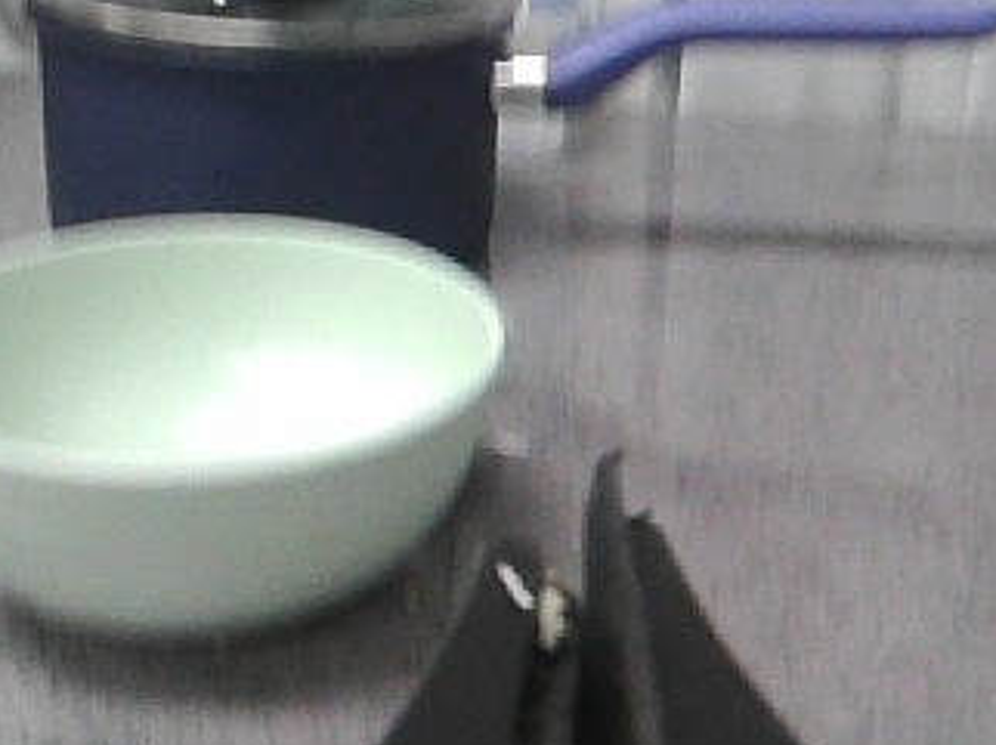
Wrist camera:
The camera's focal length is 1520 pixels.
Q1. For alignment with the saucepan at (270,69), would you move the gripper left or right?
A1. That's left.

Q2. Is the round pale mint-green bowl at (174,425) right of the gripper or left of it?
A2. Going by the photo, left.

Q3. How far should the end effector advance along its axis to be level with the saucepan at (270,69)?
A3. 0.350 m along the approach axis.

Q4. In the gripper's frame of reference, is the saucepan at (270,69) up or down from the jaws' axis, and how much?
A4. The gripper should go 0.044 m down.

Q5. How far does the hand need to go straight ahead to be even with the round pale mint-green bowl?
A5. Roughly 0.252 m ahead of the tips.

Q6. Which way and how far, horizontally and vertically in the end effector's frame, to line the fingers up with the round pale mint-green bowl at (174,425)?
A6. Shift 0.101 m left and 0.113 m down.

